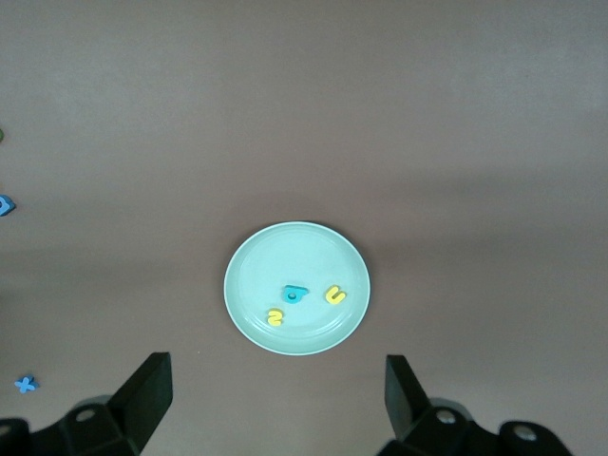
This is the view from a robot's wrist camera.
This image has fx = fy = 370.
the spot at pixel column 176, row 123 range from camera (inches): 18
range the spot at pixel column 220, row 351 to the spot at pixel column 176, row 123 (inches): 13
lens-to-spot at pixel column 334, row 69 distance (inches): 17
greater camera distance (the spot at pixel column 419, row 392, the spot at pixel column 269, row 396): spot at pixel column 269, row 396
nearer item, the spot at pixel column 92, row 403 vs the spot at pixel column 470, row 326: spot at pixel column 92, row 403
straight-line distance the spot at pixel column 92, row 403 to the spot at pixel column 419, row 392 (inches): 4
